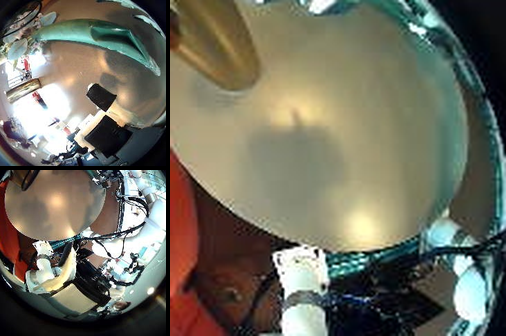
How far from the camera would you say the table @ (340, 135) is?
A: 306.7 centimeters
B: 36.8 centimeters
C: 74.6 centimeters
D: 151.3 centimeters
B

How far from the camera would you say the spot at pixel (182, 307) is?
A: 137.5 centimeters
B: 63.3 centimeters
B

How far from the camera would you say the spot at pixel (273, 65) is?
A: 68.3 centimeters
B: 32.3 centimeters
B

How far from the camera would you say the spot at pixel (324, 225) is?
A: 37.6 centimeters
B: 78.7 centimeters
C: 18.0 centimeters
A

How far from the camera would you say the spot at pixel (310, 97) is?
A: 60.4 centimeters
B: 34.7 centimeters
B

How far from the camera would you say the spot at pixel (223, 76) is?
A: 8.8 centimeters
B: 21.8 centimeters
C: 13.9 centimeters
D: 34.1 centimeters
B

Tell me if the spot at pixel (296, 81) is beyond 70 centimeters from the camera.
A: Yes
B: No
B

